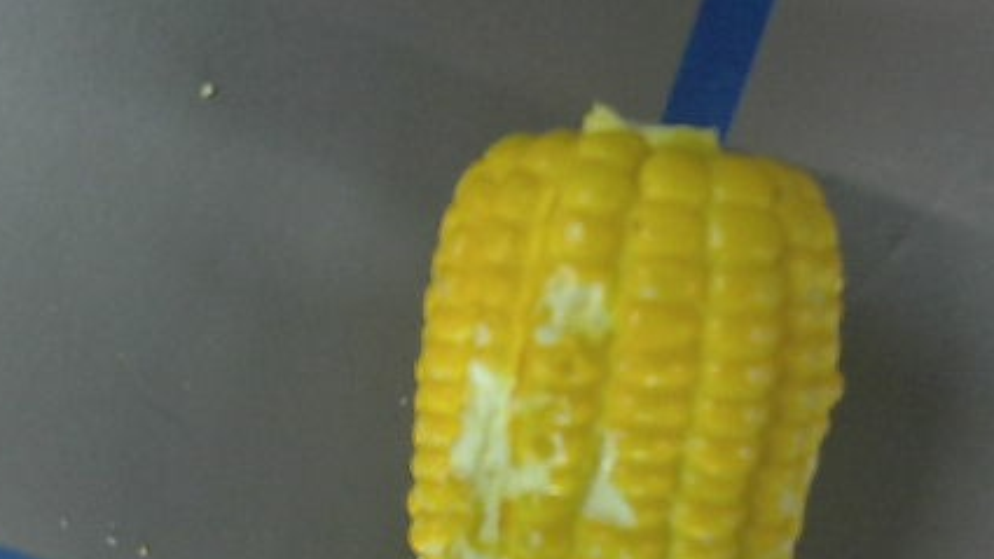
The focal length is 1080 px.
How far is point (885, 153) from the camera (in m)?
0.160
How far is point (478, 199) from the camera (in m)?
0.124
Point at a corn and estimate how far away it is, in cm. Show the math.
Pixel: (632, 384)
Opposite edges: (414, 449), (795, 536)
Span in pixels = sqrt((795 - 414)^2 + (536 - 449)^2) = 391 px
True span: about 4.4 cm
Distance = focal length * true span / span in pixels = 1080 * 4.4 / 391 = 12.2 cm
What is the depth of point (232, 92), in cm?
16.1
